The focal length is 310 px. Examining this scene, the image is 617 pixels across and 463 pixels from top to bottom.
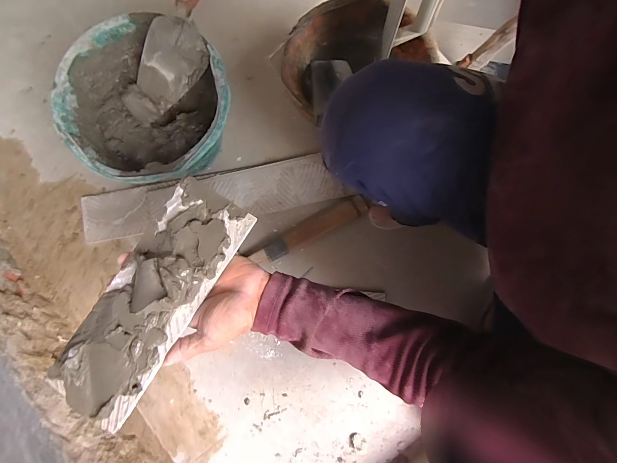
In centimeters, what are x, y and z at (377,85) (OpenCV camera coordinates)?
(5.7, -12.2, 25.9)

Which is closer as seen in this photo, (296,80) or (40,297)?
(296,80)

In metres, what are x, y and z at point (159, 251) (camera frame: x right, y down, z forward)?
(-0.153, 0.021, 0.319)

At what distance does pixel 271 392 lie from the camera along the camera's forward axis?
59.4 centimetres

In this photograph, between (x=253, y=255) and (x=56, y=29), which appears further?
(x=56, y=29)

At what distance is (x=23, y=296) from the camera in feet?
1.883

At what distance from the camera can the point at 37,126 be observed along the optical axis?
65.1 cm

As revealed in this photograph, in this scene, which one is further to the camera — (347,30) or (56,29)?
(56,29)

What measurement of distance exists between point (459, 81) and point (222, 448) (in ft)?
2.240

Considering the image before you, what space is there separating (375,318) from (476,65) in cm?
73.8

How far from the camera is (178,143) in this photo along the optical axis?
21.12 inches

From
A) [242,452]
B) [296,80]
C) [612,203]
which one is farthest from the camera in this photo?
[242,452]

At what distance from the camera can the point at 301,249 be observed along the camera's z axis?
0.614 m

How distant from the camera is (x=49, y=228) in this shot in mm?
628

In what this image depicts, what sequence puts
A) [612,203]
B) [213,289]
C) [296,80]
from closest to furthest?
[612,203] < [213,289] < [296,80]

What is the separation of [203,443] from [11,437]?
0.981ft

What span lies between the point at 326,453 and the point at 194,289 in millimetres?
467

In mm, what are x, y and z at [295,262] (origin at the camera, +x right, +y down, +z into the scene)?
(-25, 61, 611)

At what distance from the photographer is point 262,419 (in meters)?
0.587

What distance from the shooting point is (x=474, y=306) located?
0.626 meters

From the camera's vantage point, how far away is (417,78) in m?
0.263

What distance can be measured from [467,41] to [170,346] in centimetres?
102.5

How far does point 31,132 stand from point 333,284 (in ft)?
2.319
